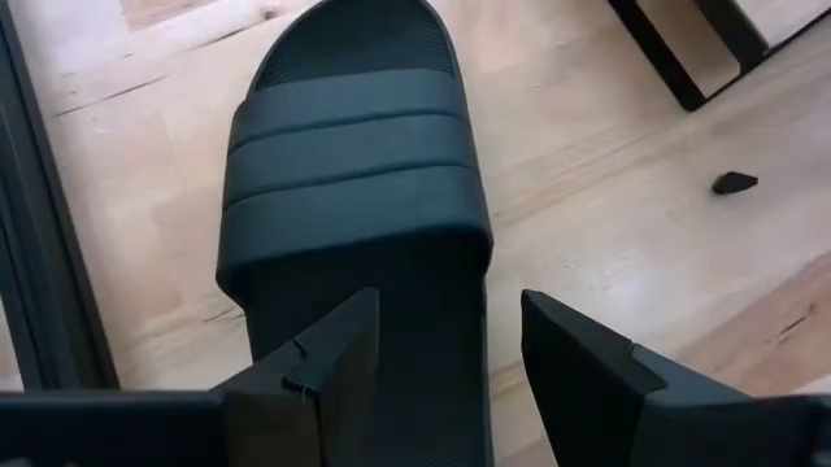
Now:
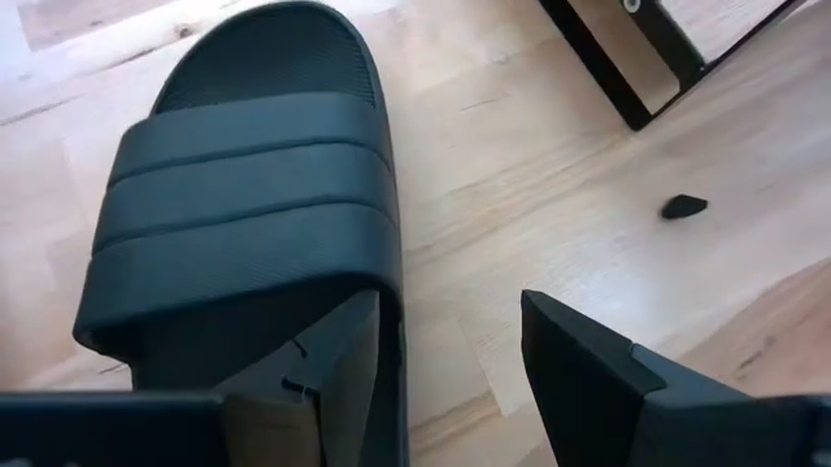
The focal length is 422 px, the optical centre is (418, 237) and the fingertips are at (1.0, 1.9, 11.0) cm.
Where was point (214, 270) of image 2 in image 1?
[344, 220]
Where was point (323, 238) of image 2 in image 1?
[431, 194]
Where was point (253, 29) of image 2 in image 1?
[342, 11]
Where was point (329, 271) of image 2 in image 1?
[437, 223]
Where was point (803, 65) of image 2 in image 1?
out of view
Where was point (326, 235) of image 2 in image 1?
[433, 192]
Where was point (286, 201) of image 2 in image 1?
[394, 163]
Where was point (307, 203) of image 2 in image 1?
[412, 165]
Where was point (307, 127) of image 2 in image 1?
[403, 100]
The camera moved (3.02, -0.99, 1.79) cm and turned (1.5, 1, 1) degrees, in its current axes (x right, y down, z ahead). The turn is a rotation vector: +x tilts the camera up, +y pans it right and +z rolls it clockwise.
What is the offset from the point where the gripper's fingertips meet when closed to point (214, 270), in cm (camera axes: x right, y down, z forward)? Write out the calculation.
In image 1: (344, 220)
Lens distortion: small
Corrected for the turn = (344, 220) rotated by (-1.5, -1, -1) degrees = (336, 232)
Parallax in x = 336 - 214 = 122 px
Pixels from centre = 336 - 418 = -82 px
Depth = (focal length * move right - pixels from centre * move ahead) / parallax = (422 * 3.02 - (-82) * 1.79) / 122 = (1274.44 - (-146.78)) / 122 = 1421.22 / 122 = 11.6 cm
Right of the camera = (x - centre x) * depth / focal length = (214 - 418) * 11.6 / 422 = -5.6 cm
Down from the camera = (y - centre y) * depth / focal length = (270 - 237) * 11.6 / 422 = 0.9 cm
Offset = (right, down, depth) - fingertips = (-5.6, 0.9, 11.6) - (1.0, 1.9, 11.0) = (-6.6, -1.0, 0.6) cm
Between the fingers? no
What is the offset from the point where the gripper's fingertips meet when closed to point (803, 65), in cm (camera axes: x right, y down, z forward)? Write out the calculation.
In image 1: out of view, so can't triangulate
Depth ~ 20.4 cm
Right of the camera ~ 18.8 cm
Down from the camera ~ -8.4 cm
Offset = (right, down, depth) - fingertips = (18.8, -8.4, 20.4) - (1.0, 1.9, 11.0) = (17.8, -10.3, 9.4) cm
Between the fingers? no
